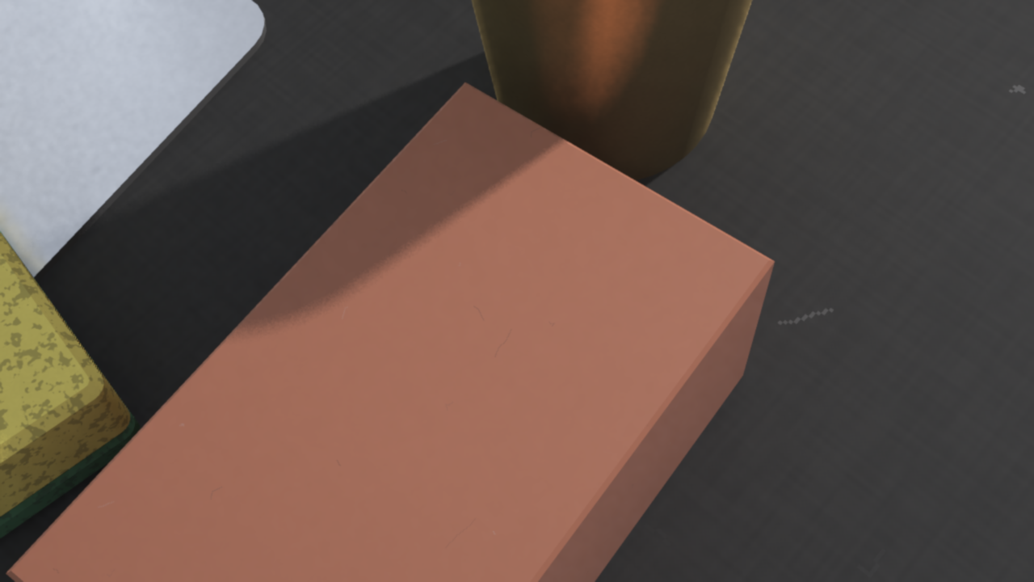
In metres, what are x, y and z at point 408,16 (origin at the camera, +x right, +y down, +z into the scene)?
(-0.026, -0.067, 0.306)

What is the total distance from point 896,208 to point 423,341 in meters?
0.121

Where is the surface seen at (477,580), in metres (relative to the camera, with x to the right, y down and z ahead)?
(-0.006, 0.044, 0.190)

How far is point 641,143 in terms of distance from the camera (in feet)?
0.871

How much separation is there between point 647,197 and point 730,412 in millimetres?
55

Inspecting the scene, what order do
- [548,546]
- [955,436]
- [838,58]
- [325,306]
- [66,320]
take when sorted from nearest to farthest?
[548,546], [325,306], [955,436], [66,320], [838,58]

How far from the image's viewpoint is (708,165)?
28.2cm

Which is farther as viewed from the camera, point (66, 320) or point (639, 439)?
point (66, 320)

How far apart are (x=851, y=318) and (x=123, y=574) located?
0.498ft

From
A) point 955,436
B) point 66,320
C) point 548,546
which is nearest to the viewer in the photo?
point 548,546

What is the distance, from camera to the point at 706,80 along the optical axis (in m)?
0.255

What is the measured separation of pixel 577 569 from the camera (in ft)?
0.703

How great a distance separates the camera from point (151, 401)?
0.850 feet

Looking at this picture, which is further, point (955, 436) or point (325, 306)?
point (955, 436)

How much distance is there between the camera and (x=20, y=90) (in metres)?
0.297

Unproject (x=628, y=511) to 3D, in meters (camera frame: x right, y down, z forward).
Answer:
(0.020, 0.040, 0.227)

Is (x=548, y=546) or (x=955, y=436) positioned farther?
(x=955, y=436)

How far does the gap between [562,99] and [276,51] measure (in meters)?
0.086

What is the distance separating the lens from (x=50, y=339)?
23.5cm

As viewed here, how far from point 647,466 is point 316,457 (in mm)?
57

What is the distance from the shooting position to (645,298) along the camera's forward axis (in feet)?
0.696

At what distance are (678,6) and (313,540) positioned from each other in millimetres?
111

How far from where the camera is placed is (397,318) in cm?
21.2
